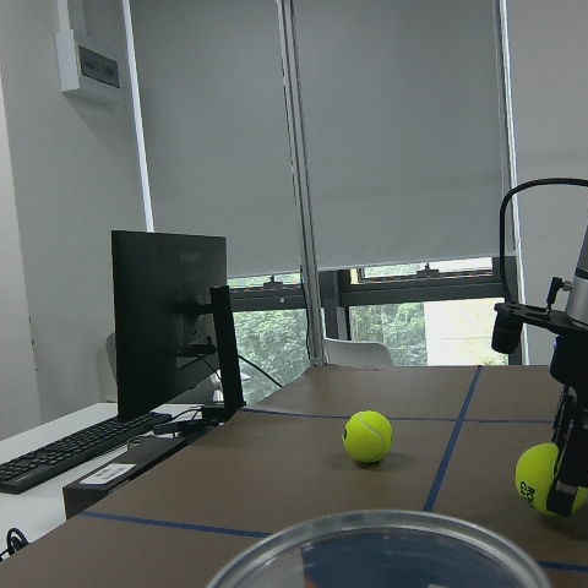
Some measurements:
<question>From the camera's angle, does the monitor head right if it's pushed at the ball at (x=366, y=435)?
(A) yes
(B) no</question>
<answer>(A) yes</answer>
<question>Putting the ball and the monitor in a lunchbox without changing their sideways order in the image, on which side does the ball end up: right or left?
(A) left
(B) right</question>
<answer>(B) right</answer>
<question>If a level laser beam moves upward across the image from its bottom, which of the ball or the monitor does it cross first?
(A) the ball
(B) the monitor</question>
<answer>(A) the ball</answer>
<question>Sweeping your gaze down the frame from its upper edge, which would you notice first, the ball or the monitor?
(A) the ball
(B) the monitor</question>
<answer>(B) the monitor</answer>
